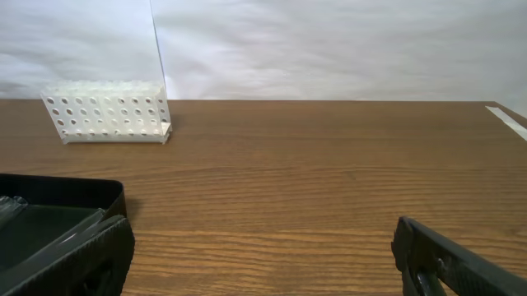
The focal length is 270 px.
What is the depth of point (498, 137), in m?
0.502
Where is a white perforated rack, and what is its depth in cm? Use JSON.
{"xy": [103, 111], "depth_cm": 44.7}
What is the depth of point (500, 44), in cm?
56.8
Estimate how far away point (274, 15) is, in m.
0.535
